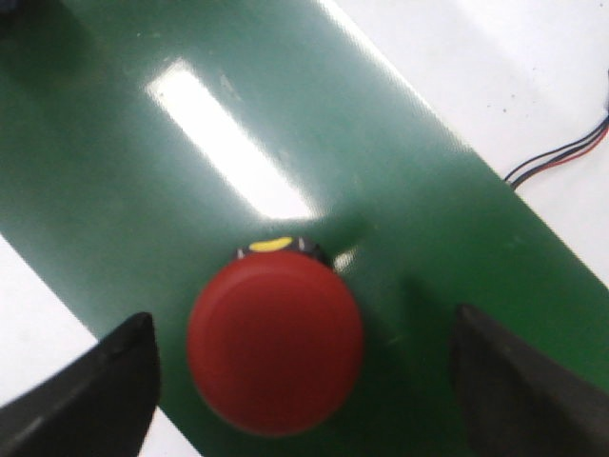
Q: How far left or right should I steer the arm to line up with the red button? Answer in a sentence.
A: That's 0.9 centimeters to the left.
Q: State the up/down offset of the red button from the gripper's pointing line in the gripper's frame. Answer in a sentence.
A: The red button is 0.2 centimeters up.
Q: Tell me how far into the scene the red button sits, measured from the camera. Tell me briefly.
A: Depth: 11.7 centimeters.
